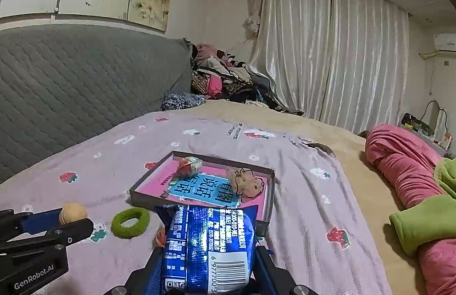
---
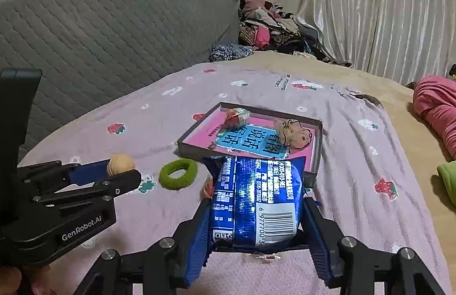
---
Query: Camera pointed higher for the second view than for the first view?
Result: no
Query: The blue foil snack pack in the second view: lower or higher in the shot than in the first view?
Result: higher
